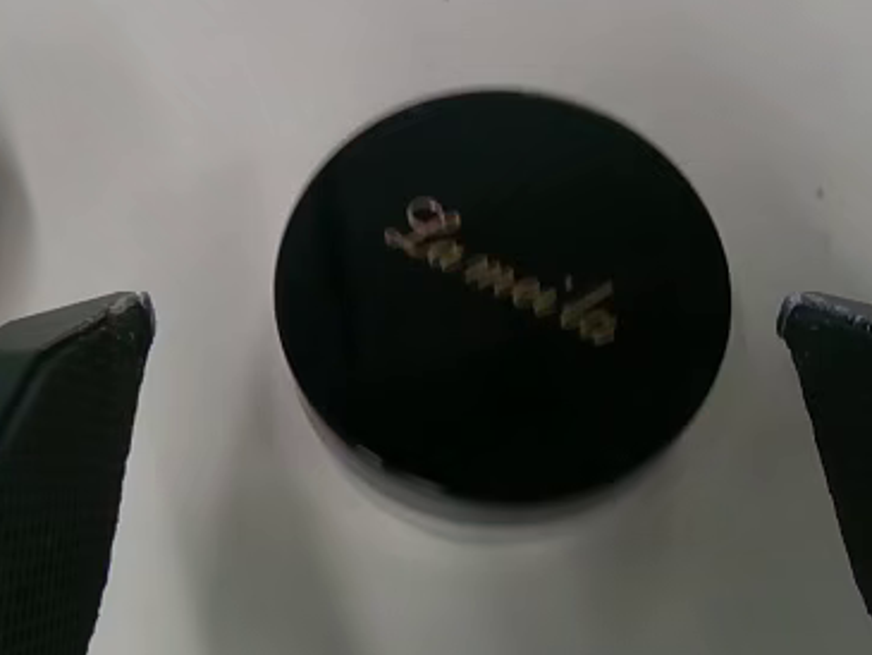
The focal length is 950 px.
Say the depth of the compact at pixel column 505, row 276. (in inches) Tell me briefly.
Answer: Roughly 3.8 inches from the viewpoint.
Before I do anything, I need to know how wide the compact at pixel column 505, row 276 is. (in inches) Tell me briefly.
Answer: I'd put it at 1.8 inches.
